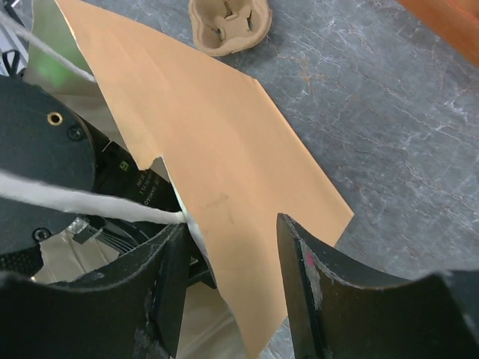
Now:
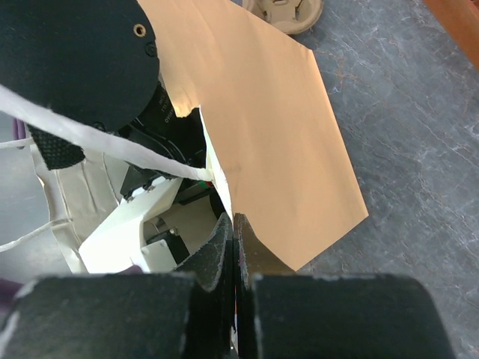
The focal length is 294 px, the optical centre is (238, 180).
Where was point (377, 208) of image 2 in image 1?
[370, 205]
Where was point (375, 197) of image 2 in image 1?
[366, 195]
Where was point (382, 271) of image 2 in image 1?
[389, 269]
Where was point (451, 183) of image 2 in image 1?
[442, 165]
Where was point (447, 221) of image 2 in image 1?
[446, 205]
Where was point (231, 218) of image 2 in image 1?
moved
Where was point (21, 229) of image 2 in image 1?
hidden
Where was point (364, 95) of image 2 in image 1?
[335, 92]
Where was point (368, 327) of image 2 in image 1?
on the gripper
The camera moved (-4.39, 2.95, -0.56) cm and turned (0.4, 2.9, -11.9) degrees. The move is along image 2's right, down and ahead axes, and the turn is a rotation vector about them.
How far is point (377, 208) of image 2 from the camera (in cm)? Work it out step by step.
Match in image 1: (370, 205)
Lens distortion: small
Corrected for the turn = (370, 205) rotated by (-0.4, -2.9, 11.9) degrees = (345, 231)
Parallax in x = 345 − 377 = -32 px
Pixels from centre = 345 − 238 = 107 px
Depth = (focal length × move right − pixels from centre × move ahead) / parallax = (294 × (-4.39) − 107 × (-0.56)) / (-32) = (-1290.66 − (-59.92)) / (-32) = -1230.74 / (-32) = 38.5 cm
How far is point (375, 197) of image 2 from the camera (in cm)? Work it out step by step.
Match in image 1: (366, 195)
Lens distortion: small
Corrected for the turn = (366, 195) rotated by (-0.4, -2.9, 11.9) degrees = (343, 221)
Parallax in x = 343 − 375 = -32 px
Pixels from centre = 343 − 238 = 105 px
Depth = (focal length × move right − pixels from centre × move ahead) / parallax = (294 × (-4.39) − 105 × (-0.56)) / (-32) = (-1290.66 − (-58.8)) / (-32) = -1231.86 / (-32) = 38.5 cm
